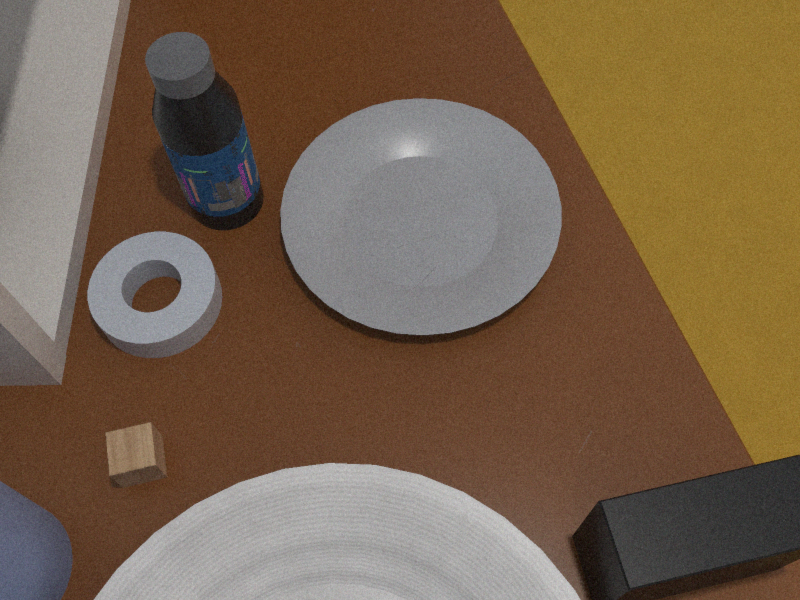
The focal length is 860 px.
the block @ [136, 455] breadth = 1.0 inches
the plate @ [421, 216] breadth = 6.2 inches
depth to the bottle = 16.6 inches
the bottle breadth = 1.7 inches
